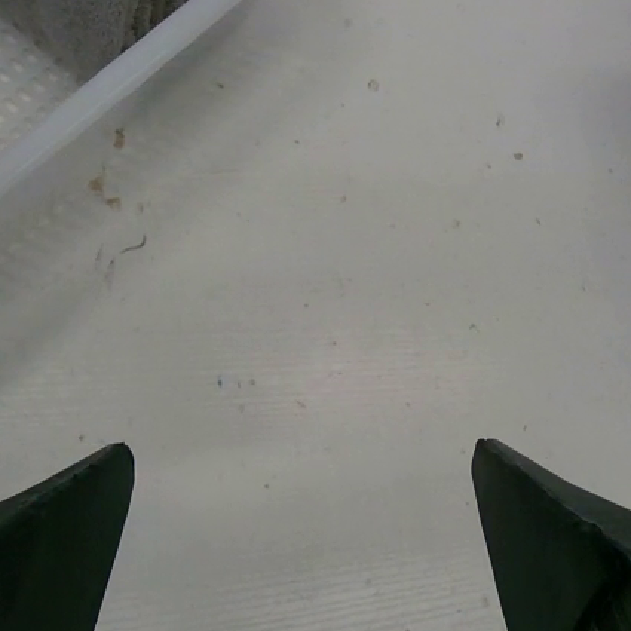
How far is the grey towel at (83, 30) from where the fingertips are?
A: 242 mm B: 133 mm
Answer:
A
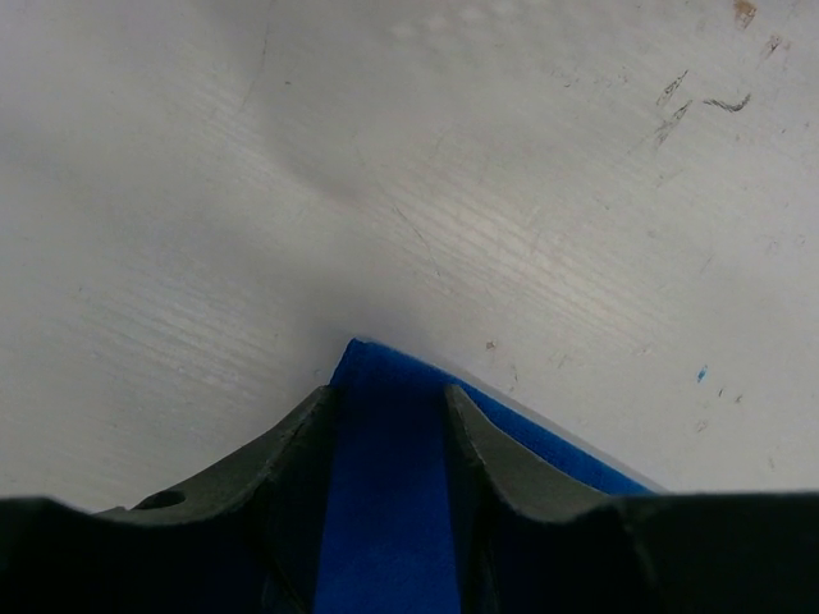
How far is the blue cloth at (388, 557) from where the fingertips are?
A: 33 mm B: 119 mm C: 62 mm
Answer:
C
